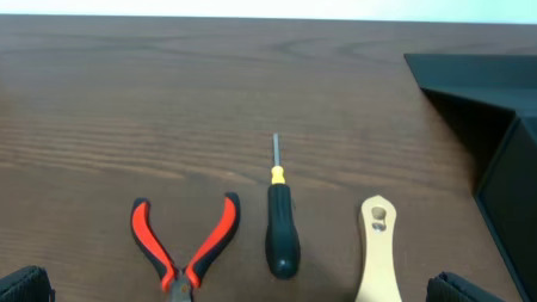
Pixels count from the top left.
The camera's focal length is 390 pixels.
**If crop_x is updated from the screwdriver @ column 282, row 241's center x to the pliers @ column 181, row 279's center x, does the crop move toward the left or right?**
left

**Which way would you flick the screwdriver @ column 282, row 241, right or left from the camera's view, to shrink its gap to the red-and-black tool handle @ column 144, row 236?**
left

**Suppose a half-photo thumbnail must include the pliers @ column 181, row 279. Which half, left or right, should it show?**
left

